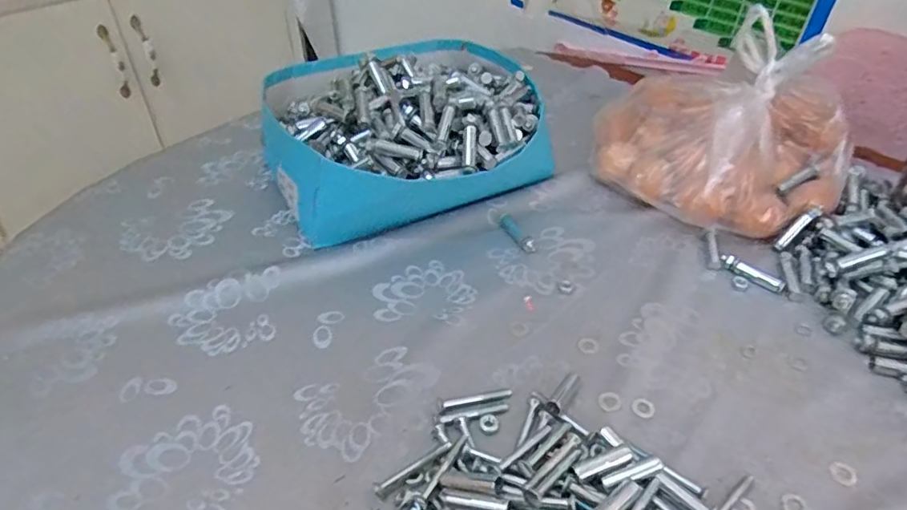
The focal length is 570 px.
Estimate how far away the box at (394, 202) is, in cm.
61.3
